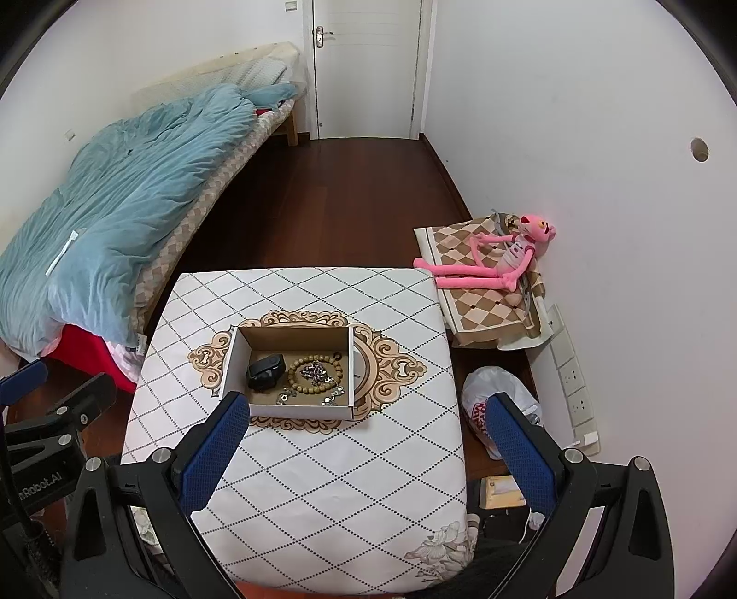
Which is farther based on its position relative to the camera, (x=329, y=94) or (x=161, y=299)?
(x=329, y=94)

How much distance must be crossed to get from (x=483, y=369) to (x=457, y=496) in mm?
575

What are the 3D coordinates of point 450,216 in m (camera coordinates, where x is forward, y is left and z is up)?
(1.481, -0.472, 0.543)

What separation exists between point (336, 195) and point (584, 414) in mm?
1592

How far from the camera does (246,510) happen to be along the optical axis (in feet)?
1.011

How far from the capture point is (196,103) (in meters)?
1.232

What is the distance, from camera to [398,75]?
1661 millimetres

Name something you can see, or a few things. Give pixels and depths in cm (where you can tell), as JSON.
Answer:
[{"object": "wooden bead bracelet", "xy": [300, 390]}, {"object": "pink plush toy", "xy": [498, 263]}, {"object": "silver chain", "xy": [317, 370]}, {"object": "white diamond-patterned table", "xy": [323, 484], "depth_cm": 34.3}, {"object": "open cardboard box", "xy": [231, 364], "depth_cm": 37.8}, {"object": "white plastic bag", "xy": [497, 381], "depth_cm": 77.6}]

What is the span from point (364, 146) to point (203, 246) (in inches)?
59.40

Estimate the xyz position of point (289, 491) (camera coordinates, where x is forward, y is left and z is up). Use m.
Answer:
(0.332, 0.109, -0.251)

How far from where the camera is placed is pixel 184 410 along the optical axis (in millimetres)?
389

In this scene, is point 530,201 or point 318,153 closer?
point 530,201

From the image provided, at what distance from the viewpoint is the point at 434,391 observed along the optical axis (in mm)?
429

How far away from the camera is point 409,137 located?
2.148 metres

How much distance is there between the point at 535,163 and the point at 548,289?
413 mm

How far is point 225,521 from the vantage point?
0.960 feet

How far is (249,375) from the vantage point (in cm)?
39.1
